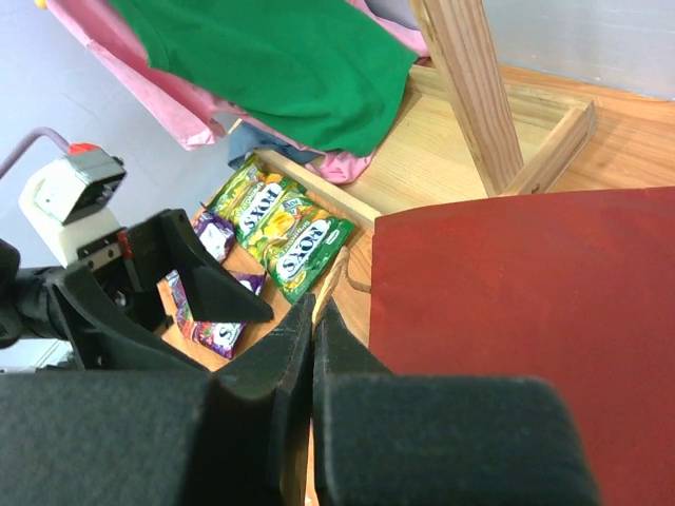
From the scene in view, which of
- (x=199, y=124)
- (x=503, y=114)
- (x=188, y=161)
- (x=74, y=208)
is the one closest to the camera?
(x=74, y=208)

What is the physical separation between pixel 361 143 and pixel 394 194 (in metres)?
0.108

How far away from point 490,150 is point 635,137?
0.617 ft

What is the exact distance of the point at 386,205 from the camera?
56.8 cm

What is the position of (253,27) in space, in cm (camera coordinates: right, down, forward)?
(-11.6, -31.9, 58.4)

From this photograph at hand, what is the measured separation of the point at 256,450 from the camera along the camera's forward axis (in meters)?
0.052

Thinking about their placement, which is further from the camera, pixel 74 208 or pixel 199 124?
pixel 199 124

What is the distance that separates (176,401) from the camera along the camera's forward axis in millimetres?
32

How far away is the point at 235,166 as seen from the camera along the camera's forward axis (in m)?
0.795

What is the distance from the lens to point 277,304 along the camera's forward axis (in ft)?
1.941

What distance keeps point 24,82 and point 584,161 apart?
2.583 feet

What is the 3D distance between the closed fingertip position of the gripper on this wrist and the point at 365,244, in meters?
0.418

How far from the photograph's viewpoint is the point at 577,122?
42.9 centimetres

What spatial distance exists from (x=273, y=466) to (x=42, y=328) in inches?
12.09

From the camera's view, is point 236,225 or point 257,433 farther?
point 236,225

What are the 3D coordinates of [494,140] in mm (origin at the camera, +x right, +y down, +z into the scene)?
(149, -102, 380)

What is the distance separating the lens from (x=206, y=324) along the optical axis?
1.992 ft

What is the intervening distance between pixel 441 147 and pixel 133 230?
0.419 meters

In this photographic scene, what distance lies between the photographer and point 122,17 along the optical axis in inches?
19.11

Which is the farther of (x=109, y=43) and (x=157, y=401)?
(x=109, y=43)

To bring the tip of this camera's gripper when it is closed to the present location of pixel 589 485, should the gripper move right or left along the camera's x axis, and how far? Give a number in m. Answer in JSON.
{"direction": "right", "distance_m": 0.024}

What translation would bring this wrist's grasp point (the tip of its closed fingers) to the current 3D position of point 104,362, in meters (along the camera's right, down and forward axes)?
(-0.138, 0.051, 0.107)

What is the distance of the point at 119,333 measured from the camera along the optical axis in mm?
242

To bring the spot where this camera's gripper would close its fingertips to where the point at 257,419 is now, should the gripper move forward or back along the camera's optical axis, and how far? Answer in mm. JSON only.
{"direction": "back", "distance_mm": 104}

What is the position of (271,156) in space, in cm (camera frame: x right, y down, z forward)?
(-10.5, -15.7, 68.6)

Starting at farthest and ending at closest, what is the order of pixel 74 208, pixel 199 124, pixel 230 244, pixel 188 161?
pixel 188 161, pixel 230 244, pixel 199 124, pixel 74 208

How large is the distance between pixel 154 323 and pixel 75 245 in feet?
0.299
